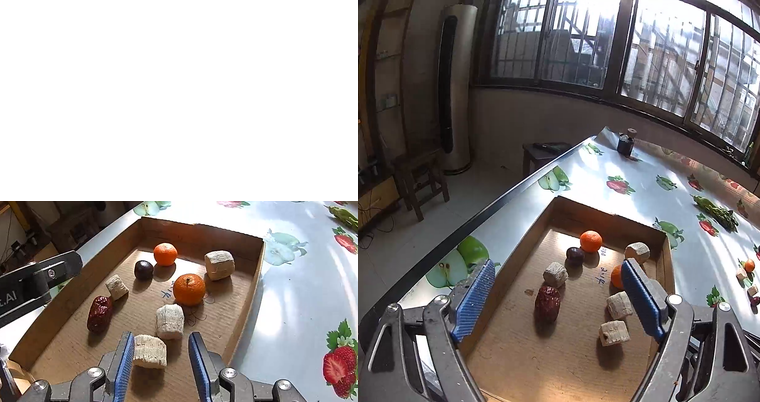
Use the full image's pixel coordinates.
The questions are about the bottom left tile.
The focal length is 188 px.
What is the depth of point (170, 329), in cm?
16.6
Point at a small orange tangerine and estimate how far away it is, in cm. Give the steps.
Pixel: (165, 254)
Endpoints: (162, 267), (167, 243)
Apparent span = sqrt((167 - 162)^2 + (267 - 243)^2) = 25 px
Actual span: about 3.2 cm
Distance from the camera = focal length * actual span / apparent span = 188 * 3.2 / 25 = 24.1 cm
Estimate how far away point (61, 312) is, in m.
0.223
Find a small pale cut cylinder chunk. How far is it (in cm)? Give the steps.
Pixel: (117, 287)
Endpoints: (111, 277), (122, 297)
Apparent span = sqrt((122 - 111)^2 + (297 - 277)^2) = 23 px
Actual span: about 2.8 cm
Distance from the camera = focal length * actual span / apparent span = 188 * 2.8 / 23 = 22.9 cm
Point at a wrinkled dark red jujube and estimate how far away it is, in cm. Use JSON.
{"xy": [100, 310], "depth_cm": 20.0}
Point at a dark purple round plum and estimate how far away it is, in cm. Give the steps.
Pixel: (143, 269)
Endpoints: (143, 260), (143, 281)
Apparent span = 281 - 260 = 21 px
Actual span: about 2.7 cm
Distance from the camera = focal length * actual span / apparent span = 188 * 2.7 / 21 = 24.2 cm
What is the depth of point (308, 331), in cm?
15.2
